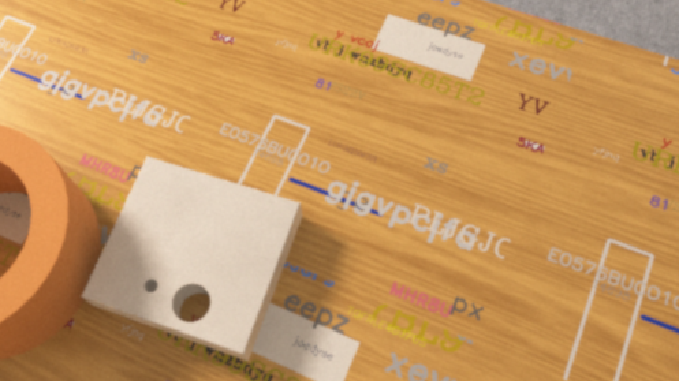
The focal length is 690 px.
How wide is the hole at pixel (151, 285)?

0.7 cm.

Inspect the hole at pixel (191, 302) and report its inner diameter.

1.9 cm.

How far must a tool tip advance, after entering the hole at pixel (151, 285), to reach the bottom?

0.6 cm.

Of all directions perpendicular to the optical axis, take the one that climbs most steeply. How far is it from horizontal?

23 degrees.

